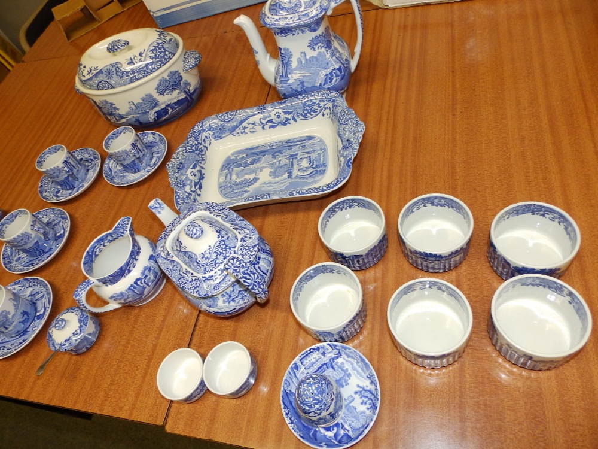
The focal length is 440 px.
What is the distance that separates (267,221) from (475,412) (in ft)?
1.86

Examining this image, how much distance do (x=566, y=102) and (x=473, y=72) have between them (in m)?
0.24

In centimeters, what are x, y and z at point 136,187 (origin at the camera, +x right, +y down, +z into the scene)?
(-44, -10, 119)

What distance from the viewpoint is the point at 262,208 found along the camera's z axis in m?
1.04

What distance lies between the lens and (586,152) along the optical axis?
0.92 m

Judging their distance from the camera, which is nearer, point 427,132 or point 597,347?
point 597,347

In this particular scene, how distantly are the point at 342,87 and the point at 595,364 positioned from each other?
2.69 ft

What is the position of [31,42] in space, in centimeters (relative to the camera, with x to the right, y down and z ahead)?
(-119, -81, 195)

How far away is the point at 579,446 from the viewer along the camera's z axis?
24.6 inches

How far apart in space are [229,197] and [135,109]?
1.39 ft

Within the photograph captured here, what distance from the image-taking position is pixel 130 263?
2.94 feet

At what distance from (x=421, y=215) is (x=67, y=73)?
1457 millimetres

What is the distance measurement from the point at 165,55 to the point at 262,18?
1.04 ft

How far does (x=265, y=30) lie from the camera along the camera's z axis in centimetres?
148

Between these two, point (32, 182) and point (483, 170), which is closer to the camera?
point (483, 170)

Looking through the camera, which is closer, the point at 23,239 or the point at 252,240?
the point at 252,240

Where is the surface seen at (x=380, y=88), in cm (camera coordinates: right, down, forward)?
(22, -37, 119)

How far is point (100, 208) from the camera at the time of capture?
118cm

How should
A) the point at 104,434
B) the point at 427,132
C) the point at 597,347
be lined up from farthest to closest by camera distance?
the point at 104,434
the point at 427,132
the point at 597,347

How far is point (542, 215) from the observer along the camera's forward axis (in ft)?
2.64

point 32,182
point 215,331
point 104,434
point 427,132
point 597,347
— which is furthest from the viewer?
point 104,434

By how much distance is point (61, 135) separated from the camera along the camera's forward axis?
4.69 ft

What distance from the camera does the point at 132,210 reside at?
1143 millimetres
